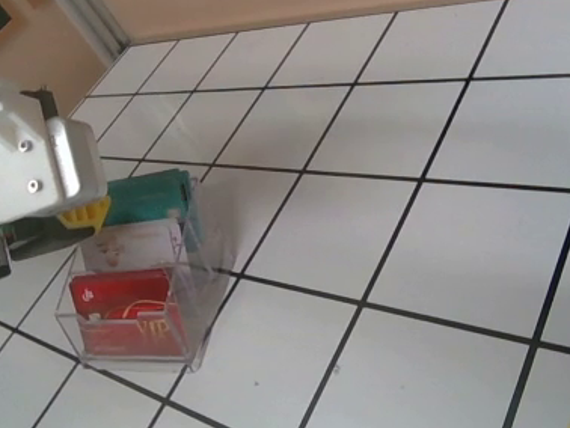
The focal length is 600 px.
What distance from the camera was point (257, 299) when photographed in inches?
15.72

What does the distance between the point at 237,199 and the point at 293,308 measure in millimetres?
129

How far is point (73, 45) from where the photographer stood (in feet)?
2.705

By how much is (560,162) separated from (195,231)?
23.3cm

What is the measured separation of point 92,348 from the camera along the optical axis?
41.5 cm

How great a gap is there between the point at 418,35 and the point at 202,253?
0.885 feet

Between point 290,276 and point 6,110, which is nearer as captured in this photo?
point 6,110

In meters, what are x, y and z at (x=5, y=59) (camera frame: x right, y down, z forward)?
(-0.362, -0.200, 0.753)

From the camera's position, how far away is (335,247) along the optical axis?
400mm

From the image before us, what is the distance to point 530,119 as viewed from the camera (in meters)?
0.398

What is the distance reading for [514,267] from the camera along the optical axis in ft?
1.089

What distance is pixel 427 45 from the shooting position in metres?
0.501

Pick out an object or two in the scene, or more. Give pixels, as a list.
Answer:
- clear box (201, 297)

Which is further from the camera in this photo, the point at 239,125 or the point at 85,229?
the point at 239,125

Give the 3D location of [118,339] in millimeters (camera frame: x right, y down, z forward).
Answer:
(-113, 85, 396)

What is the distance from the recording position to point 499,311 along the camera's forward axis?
0.319 meters

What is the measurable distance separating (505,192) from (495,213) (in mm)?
17

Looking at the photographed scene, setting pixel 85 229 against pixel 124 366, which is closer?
pixel 85 229
